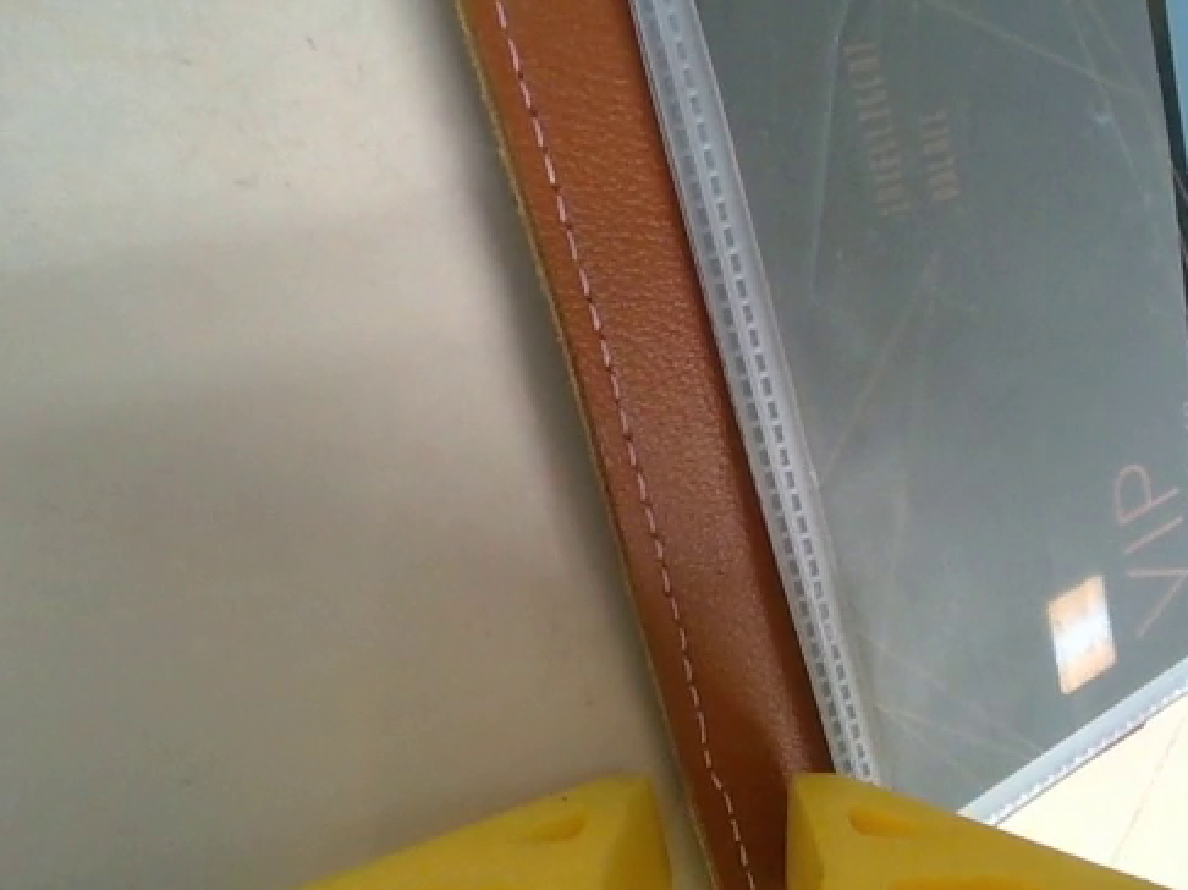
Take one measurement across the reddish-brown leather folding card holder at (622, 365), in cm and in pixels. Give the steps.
Real size ≈ 1.2 cm
Edges: (585, 423), (724, 382)
Size in pixels = √((724 - 585)² + (423 - 382)²) = 145 px
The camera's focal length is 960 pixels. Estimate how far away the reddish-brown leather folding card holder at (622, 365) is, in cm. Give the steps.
Depth = focal length · real size / size in pixels = 960 · 1.2 / 145 = 7.9 cm
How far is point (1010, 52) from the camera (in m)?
0.089
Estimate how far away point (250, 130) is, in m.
0.072
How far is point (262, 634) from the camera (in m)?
0.076
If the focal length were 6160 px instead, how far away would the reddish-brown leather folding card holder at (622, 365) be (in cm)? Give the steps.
Depth = focal length · real size / size in pixels = 6160 · 1.2 / 145 = 51.0 cm
